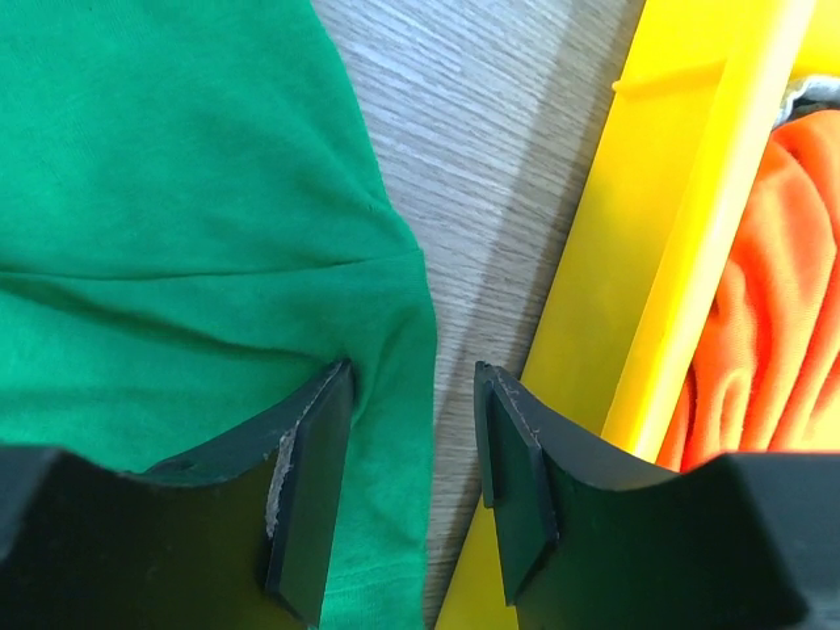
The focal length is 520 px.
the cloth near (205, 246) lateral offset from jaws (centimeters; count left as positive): 5
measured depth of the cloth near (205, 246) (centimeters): 13
